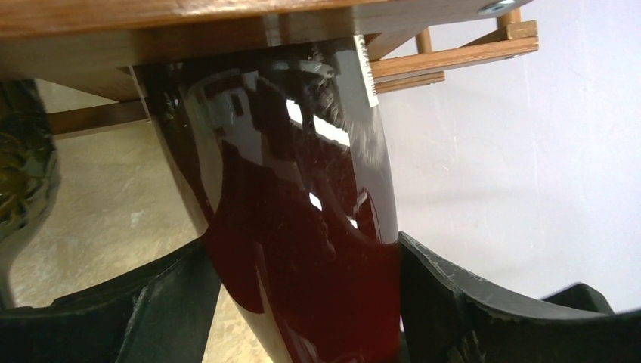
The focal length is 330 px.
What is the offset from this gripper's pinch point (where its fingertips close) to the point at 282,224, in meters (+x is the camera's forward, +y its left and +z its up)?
(-0.058, 0.004, 0.013)

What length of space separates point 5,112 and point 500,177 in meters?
0.373

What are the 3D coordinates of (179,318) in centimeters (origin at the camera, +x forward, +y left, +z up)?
(9.9, 4.4, -4.2)

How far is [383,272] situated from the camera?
0.104 metres

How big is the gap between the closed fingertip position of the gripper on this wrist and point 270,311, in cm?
5.2

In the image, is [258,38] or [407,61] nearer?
[258,38]

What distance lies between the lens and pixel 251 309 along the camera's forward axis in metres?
0.102

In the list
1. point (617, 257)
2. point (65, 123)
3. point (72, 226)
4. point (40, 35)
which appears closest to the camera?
point (40, 35)

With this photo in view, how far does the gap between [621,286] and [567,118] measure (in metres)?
0.165

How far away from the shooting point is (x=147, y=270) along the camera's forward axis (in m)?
0.094

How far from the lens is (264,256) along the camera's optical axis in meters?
0.093

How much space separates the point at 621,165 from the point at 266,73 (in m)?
0.357

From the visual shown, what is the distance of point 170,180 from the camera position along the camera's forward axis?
24.1 centimetres

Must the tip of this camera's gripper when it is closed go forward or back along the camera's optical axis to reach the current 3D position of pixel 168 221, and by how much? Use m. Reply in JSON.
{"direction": "forward", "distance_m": 0.089}

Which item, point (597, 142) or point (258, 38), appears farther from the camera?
point (597, 142)

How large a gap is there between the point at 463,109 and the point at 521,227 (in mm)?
139

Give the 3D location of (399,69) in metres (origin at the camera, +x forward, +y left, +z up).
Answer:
(0.121, -0.028, 0.042)

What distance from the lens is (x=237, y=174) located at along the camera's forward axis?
87 mm

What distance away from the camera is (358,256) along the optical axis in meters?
0.097

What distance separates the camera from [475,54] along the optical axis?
0.124m

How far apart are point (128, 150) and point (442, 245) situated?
13.00 inches

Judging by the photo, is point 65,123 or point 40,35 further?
point 65,123

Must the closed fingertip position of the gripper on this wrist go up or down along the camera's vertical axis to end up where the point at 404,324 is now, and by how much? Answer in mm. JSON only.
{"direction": "down", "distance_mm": 29}

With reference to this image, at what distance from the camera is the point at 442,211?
377 millimetres

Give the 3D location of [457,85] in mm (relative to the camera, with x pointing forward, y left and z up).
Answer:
(360, -147, 107)

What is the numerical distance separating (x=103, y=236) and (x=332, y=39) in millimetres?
194

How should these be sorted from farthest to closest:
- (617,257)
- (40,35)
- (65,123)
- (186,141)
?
1. (617,257)
2. (65,123)
3. (186,141)
4. (40,35)
